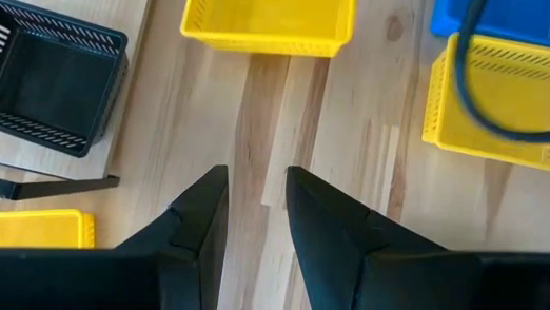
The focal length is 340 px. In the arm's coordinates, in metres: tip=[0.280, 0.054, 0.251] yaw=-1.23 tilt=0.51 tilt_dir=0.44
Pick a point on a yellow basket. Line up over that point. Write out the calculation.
Yellow basket: pixel (273, 0)
Spot straight below the gripper: (256, 179)
Gap right in the image: about 0.022 m
Gap up in the image: about 0.203 m
Image right, in the arm's axes = (cos(yaw), sin(yaw)) = (cos(-1.23), sin(-1.23)) = (0.334, -0.942)
Image up, in the arm's axes = (-sin(yaw), cos(yaw)) = (0.942, 0.334)
Move = gap right * image right + gap up * image up = 0.022 * (0.334, -0.942) + 0.203 * (0.942, 0.334) = (0.199, 0.047) m
Goal = tip + move = (0.280, 0.054) + (0.199, 0.047) = (0.479, 0.101) m
Distance to move = sqrt(0.199^2 + 0.047^2) = 0.204 m
Lined up already (within 0.02 m)? 0.204 >= 0.02, so no
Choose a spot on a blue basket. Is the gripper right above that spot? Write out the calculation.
Blue basket: pixel (526, 10)
Spot straight below the gripper: (256, 179)
Gap right in the image: about 0.305 m
Gap up in the image: about 0.185 m
Image right, in the arm's axes = (cos(yaw), sin(yaw)) = (cos(-1.23), sin(-1.23)) = (0.334, -0.942)
Image up, in the arm's axes = (-sin(yaw), cos(yaw)) = (0.942, 0.334)
Move = gap right * image right + gap up * image up = 0.305 * (0.334, -0.942) + 0.185 * (0.942, 0.334) = (0.276, -0.226) m
Goal = tip + move = (0.280, 0.054) + (0.276, -0.226) = (0.556, -0.172) m
Distance to move = sqrt(0.276^2 + (-0.226)^2) = 0.357 m
Lined up (within 0.02 m)? 0.357 >= 0.02, so no
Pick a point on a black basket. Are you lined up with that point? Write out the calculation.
Black basket: pixel (30, 77)
Spot straight below the gripper: (256, 179)
Gap right in the image: about -0.245 m
Gap up in the image: about 0.111 m
Image right, in the arm's axes = (cos(yaw), sin(yaw)) = (cos(-1.23), sin(-1.23)) = (0.334, -0.942)
Image up, in the arm's axes = (-sin(yaw), cos(yaw)) = (0.942, 0.334)
Move = gap right * image right + gap up * image up = -0.245 * (0.334, -0.942) + 0.111 * (0.942, 0.334) = (0.023, 0.268) m
Goal = tip + move = (0.280, 0.054) + (0.023, 0.268) = (0.303, 0.322) m
Distance to move = sqrt(0.023^2 + 0.268^2) = 0.269 m
Lined up (within 0.02 m)? 0.269 >= 0.02, so no
